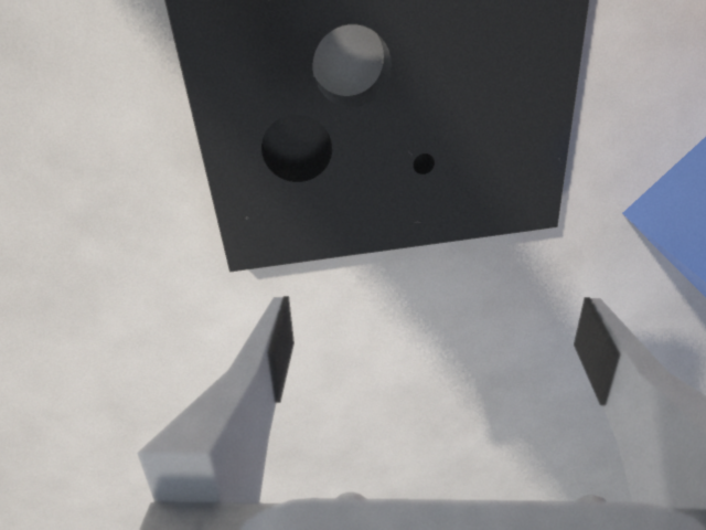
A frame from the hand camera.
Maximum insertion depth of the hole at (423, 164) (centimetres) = 0.9
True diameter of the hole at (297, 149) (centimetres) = 3.0
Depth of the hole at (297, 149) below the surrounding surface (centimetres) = 1.5
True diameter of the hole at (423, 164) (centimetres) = 1.0
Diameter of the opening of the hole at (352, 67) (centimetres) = 3.2
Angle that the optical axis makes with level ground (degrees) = 57
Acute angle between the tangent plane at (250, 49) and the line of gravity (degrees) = 90
